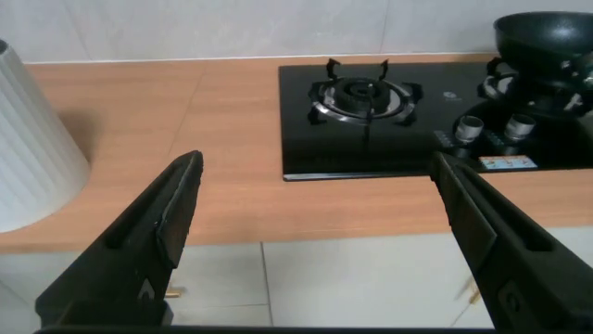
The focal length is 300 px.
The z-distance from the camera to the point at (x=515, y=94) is 604 mm.
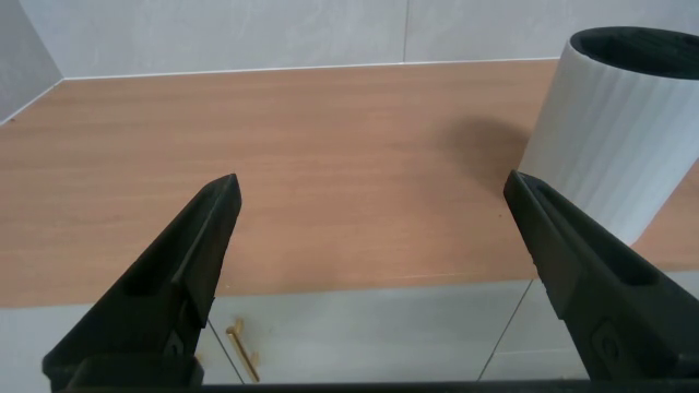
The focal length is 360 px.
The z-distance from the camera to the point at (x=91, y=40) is 757 mm.
